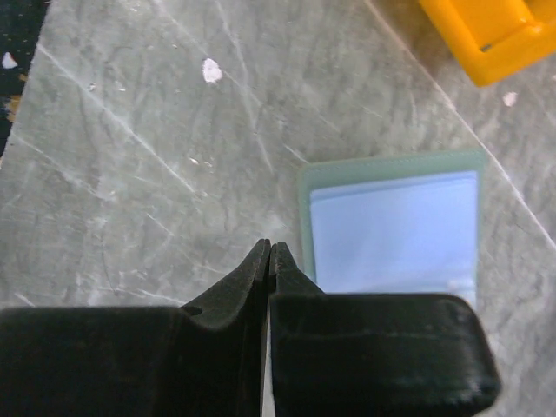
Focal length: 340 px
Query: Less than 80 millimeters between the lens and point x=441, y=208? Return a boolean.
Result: false
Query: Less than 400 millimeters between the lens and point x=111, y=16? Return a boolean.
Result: true
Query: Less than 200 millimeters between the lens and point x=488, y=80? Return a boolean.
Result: true
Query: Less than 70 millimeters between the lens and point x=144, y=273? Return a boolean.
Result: false
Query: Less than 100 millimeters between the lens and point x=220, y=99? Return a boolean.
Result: false
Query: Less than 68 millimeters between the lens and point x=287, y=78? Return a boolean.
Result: false
